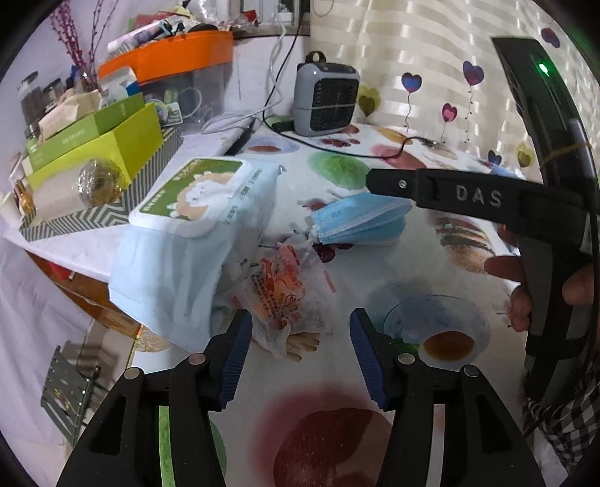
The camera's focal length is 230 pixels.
[request] What's the range from the camera to the surface at (260, 85) (cm)?
[reply] 43.6
[request] What's the range from the camera to the surface at (428, 136) (cm)?
[reply] 42.4
[request] What's the range from the camera to the surface at (306, 321) (cm)?
[reply] 14.7
[request] What's the range from the camera to the surface at (189, 87) (cm)?
[reply] 32.4
[request] What's the range from the camera to the surface at (352, 367) (cm)?
[reply] 13.8
[request] What's the range from the camera to the surface at (360, 174) (cm)?
[reply] 28.3
[request] Does the surface at (319, 408) fall at a range of less than 22 cm from the camera? (yes/no)
[reply] Yes
[request] What distance separates the surface at (306, 321) from the surface at (319, 408) (cm)?
[reply] 5.9
